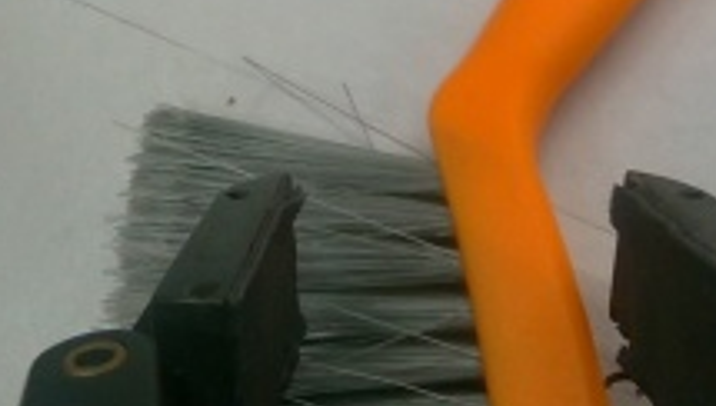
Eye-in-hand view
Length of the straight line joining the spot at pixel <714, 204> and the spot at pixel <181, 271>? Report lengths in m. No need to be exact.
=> approximately 0.06 metres
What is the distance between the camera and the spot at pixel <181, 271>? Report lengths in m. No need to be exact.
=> approximately 0.08 metres
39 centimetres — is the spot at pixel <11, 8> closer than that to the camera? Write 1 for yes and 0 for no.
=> 1
